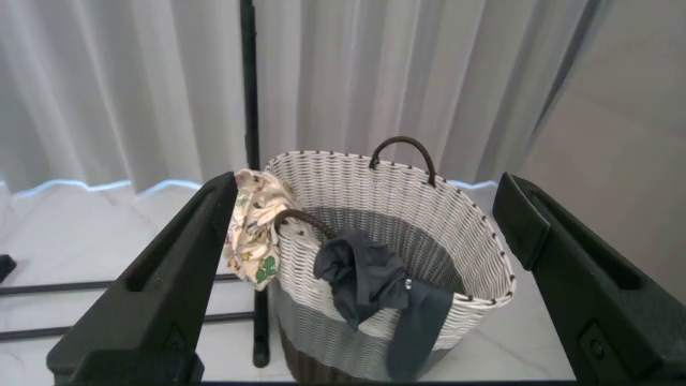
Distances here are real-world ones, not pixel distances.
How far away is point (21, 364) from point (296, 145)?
0.95 metres

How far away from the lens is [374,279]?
1.432 ft

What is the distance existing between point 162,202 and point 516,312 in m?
1.24

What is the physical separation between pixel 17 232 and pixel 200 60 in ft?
2.59

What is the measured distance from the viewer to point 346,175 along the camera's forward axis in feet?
2.60

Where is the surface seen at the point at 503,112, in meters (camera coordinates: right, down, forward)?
(0.694, -0.327, 1.430)

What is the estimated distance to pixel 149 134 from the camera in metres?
1.25

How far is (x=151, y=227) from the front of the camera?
45.48 inches

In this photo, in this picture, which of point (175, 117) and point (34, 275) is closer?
point (34, 275)

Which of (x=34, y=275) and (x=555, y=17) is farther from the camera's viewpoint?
(x=555, y=17)

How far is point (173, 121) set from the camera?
4.083 feet

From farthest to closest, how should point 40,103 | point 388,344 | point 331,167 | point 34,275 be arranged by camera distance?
point 40,103 > point 34,275 > point 331,167 > point 388,344

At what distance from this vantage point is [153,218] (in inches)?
47.09

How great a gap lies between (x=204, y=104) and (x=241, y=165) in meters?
0.26

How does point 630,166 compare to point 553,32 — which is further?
point 553,32

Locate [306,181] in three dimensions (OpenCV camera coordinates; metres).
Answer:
(-0.073, -0.021, 0.810)

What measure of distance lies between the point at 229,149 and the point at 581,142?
122.0cm

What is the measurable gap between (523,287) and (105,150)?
1532 millimetres

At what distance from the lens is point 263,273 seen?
0.57 m

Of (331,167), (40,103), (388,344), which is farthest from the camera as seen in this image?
(40,103)

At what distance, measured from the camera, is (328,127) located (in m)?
1.32

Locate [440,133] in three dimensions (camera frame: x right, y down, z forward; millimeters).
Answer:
(418, -232, 1400)

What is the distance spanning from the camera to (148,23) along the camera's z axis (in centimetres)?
106.8
